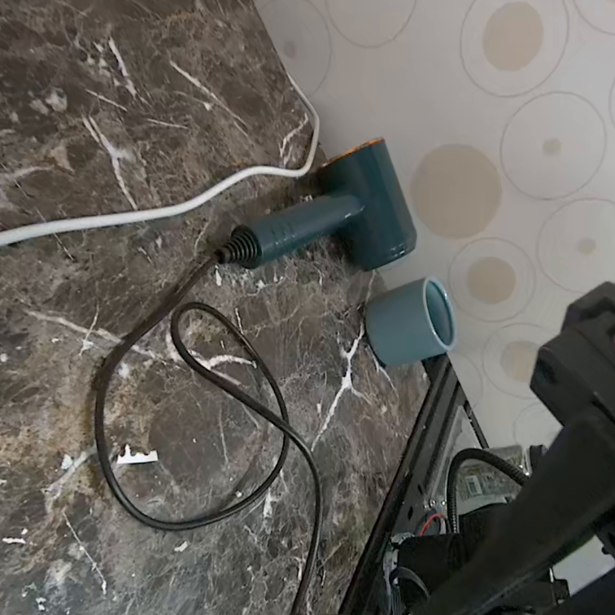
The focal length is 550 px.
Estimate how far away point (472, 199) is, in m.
0.633
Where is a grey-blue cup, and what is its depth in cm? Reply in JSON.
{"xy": [411, 324], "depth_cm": 54.7}
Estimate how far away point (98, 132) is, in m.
0.355
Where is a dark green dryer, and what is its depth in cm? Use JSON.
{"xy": [358, 210], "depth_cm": 53.3}
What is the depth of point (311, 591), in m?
0.411
